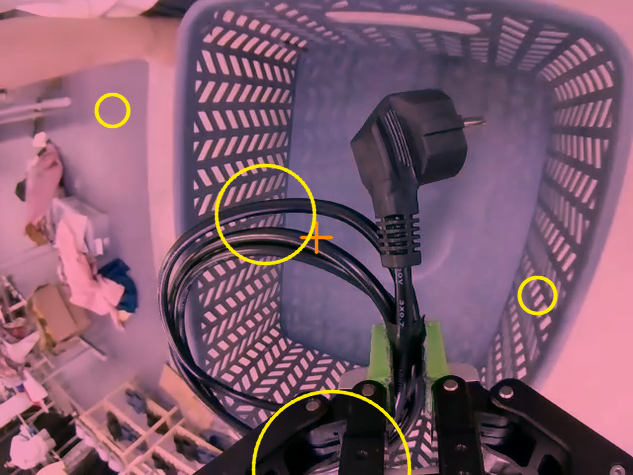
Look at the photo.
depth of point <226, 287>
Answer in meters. 0.266 meters.
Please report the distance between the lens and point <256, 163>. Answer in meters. 0.260 meters.
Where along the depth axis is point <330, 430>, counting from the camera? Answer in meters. 0.093 meters.
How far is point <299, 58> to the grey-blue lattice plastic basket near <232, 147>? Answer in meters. 0.101 meters.
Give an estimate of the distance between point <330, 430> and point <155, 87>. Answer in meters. 1.814 meters.
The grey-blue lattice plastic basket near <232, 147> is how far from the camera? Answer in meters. 0.231 meters.
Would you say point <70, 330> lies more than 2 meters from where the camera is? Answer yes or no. Yes.
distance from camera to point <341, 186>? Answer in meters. 0.288 meters.
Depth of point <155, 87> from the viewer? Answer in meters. 1.510 meters.
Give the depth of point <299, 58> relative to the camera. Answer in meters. 0.264 meters.
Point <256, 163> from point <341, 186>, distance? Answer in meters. 0.072 meters.
